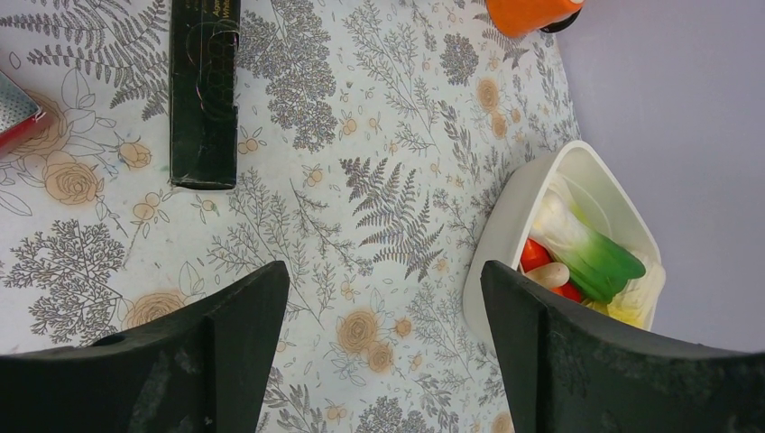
the orange mug lateral position vs fingertips ... 16.1 cm right.
the orange mug along-axis offset from fingertips ... 39.4 cm.
